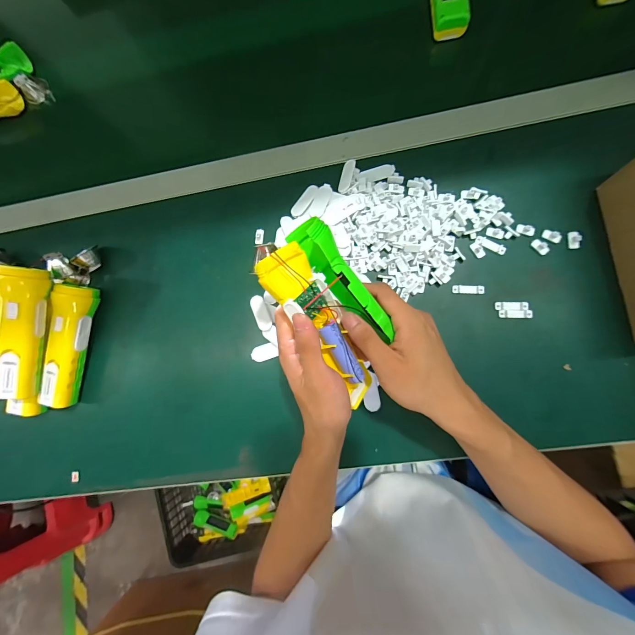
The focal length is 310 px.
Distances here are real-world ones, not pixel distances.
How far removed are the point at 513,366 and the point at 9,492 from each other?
718mm

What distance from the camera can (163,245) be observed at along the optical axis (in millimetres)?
435

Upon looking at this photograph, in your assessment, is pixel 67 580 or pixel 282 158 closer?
pixel 282 158

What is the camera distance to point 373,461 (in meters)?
0.386

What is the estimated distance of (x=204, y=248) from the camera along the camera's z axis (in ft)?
1.405

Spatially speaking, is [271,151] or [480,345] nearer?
[480,345]

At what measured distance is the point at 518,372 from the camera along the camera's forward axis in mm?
379

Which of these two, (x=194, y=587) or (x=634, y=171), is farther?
(x=194, y=587)

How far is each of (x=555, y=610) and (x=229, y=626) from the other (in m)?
0.273

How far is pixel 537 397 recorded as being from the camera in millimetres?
379

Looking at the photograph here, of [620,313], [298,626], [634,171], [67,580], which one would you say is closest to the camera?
[298,626]

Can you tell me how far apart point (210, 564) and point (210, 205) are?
4.321ft

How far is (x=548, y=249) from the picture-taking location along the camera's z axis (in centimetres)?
36.8

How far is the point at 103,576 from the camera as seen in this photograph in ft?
3.894

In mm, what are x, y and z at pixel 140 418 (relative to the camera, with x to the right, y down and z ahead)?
(-248, 141, 431)

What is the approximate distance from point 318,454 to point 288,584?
0.488 feet

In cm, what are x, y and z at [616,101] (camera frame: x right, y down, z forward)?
(38.8, -28.0, 39.9)

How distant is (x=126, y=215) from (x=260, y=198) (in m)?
0.198

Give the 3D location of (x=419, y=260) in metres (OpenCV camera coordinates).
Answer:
(0.128, -0.072, 0.385)

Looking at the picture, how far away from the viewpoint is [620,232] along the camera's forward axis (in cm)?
34.6

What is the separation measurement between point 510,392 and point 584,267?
0.176 metres

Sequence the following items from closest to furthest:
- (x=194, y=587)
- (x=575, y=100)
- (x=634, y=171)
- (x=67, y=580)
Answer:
(x=634, y=171) → (x=575, y=100) → (x=194, y=587) → (x=67, y=580)

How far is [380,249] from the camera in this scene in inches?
15.57
